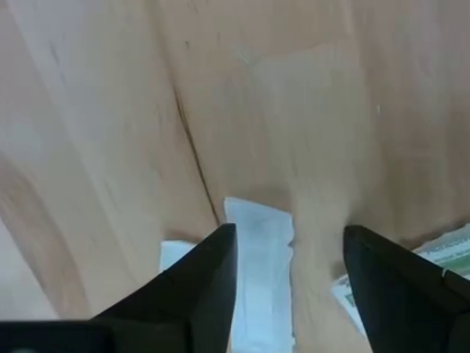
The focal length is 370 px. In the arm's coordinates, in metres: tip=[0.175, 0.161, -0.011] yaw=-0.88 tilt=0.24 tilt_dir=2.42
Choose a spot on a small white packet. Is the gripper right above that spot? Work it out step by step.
Small white packet: pixel (263, 302)
Spot straight below the gripper: (301, 245)
Gap right in the picture ≈ -0.011 m
Gap up in the picture ≈ -0.022 m
Picture right, in the arm's axes = (cos(yaw), sin(yaw)) = (cos(-0.88), sin(-0.88)) = (0.637, -0.771)
Picture up, in the arm's axes = (-sin(yaw), cos(yaw)) = (0.771, 0.637)
Move = gap right * picture right + gap up * picture up = -0.011 * (0.637, -0.771) + (-0.022) * (0.771, 0.637) = (-0.024, -0.006) m
Goal = tip + move = (0.175, 0.161) + (-0.024, -0.006) = (0.151, 0.155) m
Length of the move = sqrt((-0.024)^2 + (-0.006)^2) = 0.025 m
Lined up (within 0.02 m)? 0.025 >= 0.02, so no
